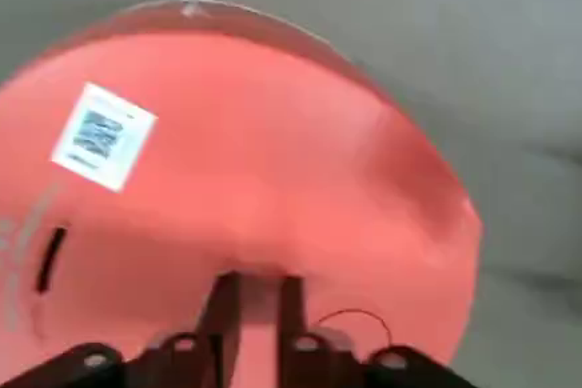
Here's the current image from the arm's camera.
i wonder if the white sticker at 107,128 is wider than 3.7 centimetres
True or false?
false
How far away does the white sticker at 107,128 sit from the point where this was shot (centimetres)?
Maybe 14.4 centimetres.
